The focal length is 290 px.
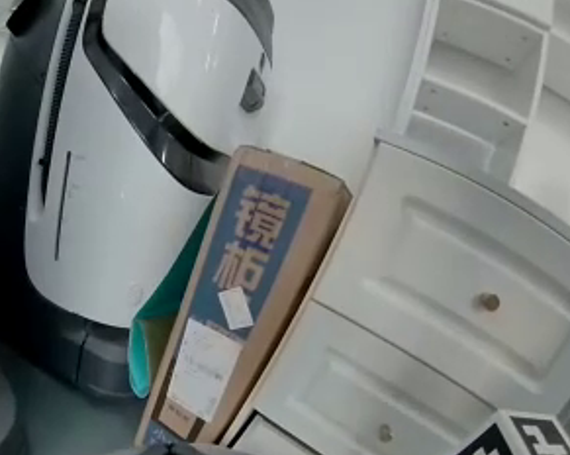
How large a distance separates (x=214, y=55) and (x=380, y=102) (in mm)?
580

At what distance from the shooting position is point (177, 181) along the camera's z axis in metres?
0.557

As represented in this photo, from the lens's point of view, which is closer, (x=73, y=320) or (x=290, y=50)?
(x=73, y=320)

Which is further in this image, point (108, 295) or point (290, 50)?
point (290, 50)

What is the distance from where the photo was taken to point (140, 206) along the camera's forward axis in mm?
527

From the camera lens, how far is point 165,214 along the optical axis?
0.556 meters

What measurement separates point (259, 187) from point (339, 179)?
10.3 centimetres

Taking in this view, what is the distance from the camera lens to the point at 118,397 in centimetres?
54.3

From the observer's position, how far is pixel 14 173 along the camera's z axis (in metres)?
0.514

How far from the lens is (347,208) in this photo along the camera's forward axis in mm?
409

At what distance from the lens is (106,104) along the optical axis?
49.2cm

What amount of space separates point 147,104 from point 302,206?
13.78 inches

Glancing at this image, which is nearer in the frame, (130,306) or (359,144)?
(130,306)

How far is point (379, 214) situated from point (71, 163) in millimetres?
545

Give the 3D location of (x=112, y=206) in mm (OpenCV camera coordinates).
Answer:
(-321, -54, 511)

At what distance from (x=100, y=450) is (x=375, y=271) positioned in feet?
2.184

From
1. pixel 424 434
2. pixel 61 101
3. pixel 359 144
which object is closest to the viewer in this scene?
pixel 424 434

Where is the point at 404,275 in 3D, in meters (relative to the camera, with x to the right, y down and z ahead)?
(0.150, 0.054, 0.386)

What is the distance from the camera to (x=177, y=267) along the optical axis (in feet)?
1.579

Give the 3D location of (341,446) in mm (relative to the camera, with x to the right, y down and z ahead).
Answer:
(115, 329, 408)

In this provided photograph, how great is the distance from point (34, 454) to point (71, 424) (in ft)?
0.396

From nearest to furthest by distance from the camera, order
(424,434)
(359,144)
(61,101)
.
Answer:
(424,434)
(61,101)
(359,144)

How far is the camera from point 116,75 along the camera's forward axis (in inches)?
19.51
